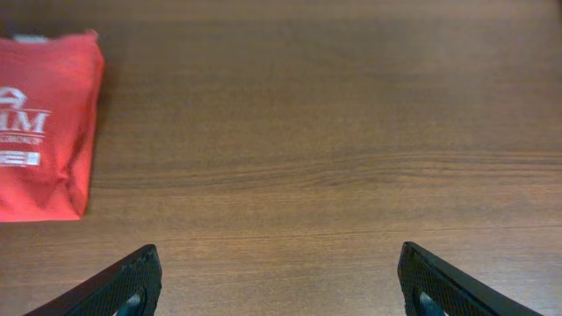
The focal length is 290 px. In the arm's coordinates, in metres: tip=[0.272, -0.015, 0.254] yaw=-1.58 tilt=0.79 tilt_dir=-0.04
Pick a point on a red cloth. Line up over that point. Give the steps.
Red cloth: at (51, 69)
Going straight down, the gripper lands at: (271, 257)
Offset right in the picture ~ -0.280 m
Offset up in the picture ~ 0.216 m
Picture right, in the arm's axes = (cos(yaw), sin(yaw)) = (cos(-1.58), sin(-1.58)) = (-0.009, -1.000)
Picture up, in the arm's axes = (-sin(yaw), cos(yaw)) = (1.000, -0.009)
Move = offset right * picture right + offset up * picture up = -0.280 * (-0.009, -1.000) + 0.216 * (1.000, -0.009) = (0.219, 0.278) m
Target = tip + move = (0.272, -0.015) + (0.219, 0.278) = (0.491, 0.263) m
Distance to move = sqrt(0.219**2 + 0.278**2) = 0.354 m
Lined up to begin with (within 0.02 m)? 0.354 >= 0.02, so no
